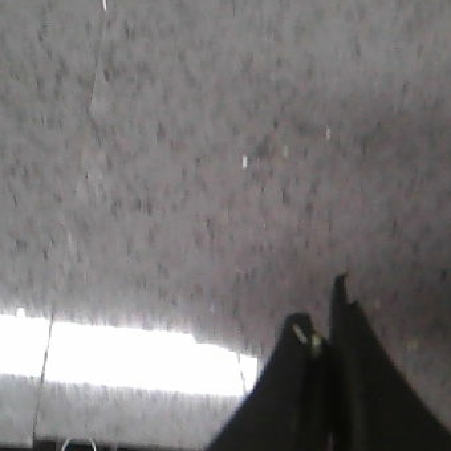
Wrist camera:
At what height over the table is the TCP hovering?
~18.5 cm

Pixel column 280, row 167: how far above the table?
~0.0 cm

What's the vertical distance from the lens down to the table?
~30.4 cm

